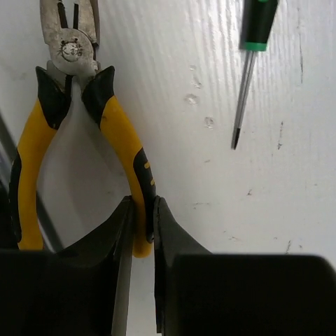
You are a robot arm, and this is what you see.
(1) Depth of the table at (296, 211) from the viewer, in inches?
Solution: The camera is separated from the table at (296, 211) by 6.6 inches.
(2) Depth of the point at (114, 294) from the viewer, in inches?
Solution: The camera is separated from the point at (114, 294) by 2.5 inches.
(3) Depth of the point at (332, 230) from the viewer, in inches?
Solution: The camera is separated from the point at (332, 230) by 6.8 inches.
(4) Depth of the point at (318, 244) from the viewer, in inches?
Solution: The camera is separated from the point at (318, 244) by 7.0 inches.
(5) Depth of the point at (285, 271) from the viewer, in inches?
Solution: The camera is separated from the point at (285, 271) by 1.3 inches.
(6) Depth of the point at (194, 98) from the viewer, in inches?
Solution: The camera is separated from the point at (194, 98) by 5.5 inches.
